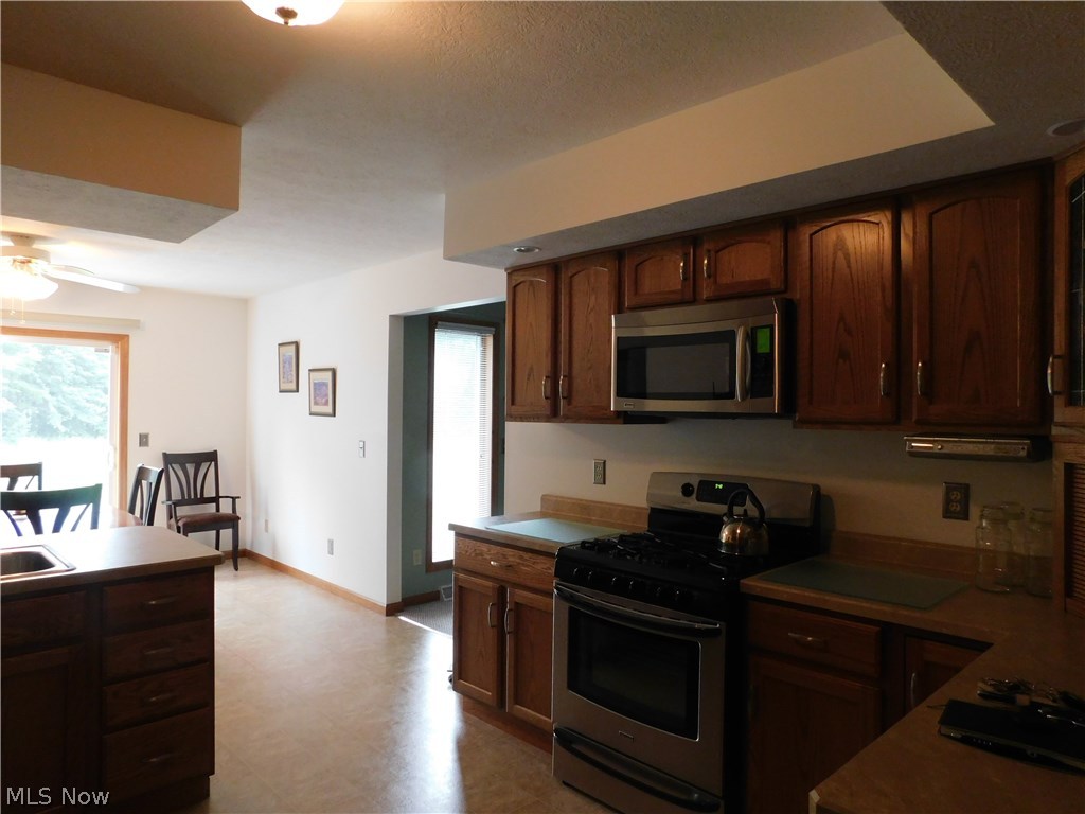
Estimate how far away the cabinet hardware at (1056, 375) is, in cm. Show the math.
Edge pixels: (1055, 354), (1055, 396)
Real span ≈ 11.1 cm
Apparent span = 396 − 354 = 42 px
Focal length ≈ 720 px
Distance from the camera = focal length × real span ÷ apparent span = 720 × 11.1 ÷ 42 = 190.3 cm
